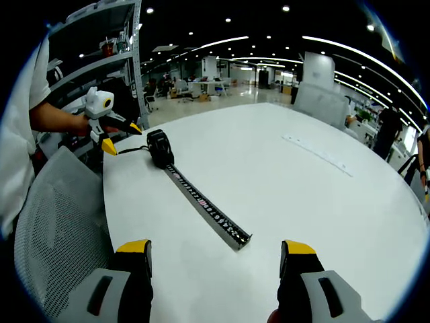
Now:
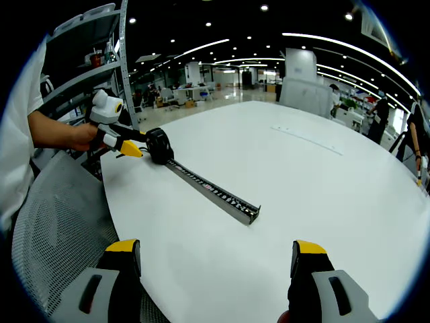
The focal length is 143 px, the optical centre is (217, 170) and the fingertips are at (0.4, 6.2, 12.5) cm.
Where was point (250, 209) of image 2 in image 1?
[241, 235]
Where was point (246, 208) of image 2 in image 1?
[237, 234]
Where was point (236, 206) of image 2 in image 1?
[228, 229]
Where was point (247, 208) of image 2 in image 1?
[238, 234]
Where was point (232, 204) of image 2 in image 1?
[223, 226]
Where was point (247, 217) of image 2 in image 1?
[236, 244]
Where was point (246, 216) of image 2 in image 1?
[236, 242]
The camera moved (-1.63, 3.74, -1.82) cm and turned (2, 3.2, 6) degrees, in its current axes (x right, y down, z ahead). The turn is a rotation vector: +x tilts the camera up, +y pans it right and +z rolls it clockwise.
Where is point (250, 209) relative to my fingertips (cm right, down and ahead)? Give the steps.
In image 1: (241, 235)
Lens distortion: too large to triangulate
Estimated depth ~ 20.3 cm
Right of the camera ~ 4.9 cm
Down from the camera ~ 5.8 cm
Offset = (right, down, depth) - fingertips = (4.9, 5.8, 20.3) - (0.4, 6.2, 12.5) = (4.5, -0.4, 7.8) cm
Between the fingers? no
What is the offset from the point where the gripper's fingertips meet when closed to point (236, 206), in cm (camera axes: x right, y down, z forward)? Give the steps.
In image 1: (228, 229)
Lens distortion: too large to triangulate
Estimated depth ~ 21.4 cm
Right of the camera ~ 3.0 cm
Down from the camera ~ 5.6 cm
Offset = (right, down, depth) - fingertips = (3.0, 5.6, 21.4) - (0.4, 6.2, 12.5) = (2.6, -0.6, 8.9) cm
Between the fingers? no
